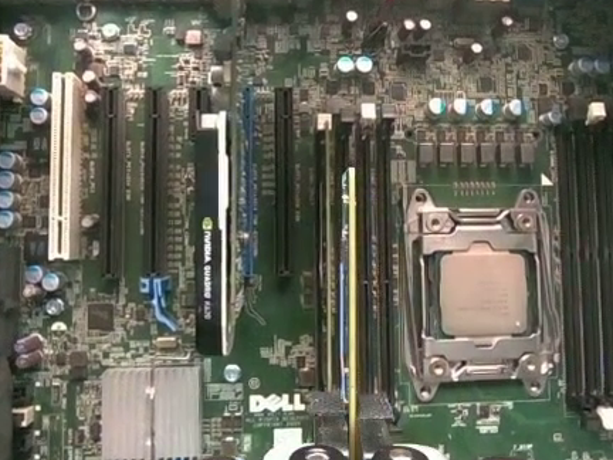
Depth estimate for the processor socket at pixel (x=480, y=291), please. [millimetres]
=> 272 mm
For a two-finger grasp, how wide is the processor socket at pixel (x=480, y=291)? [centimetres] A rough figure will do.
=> 4 cm
